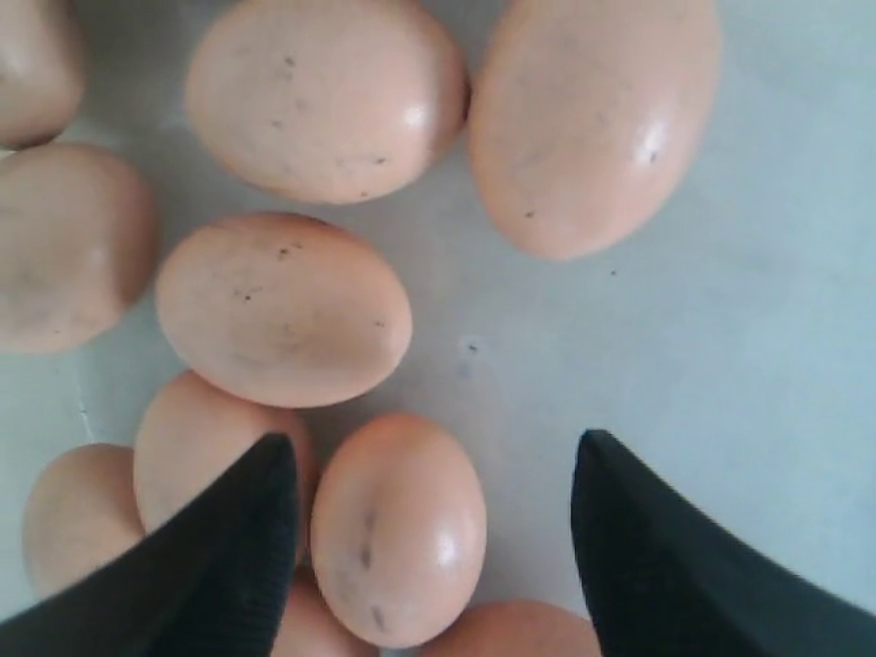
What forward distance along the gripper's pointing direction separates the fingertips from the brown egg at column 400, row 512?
0.016m
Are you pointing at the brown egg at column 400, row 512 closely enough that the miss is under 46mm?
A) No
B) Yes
B)
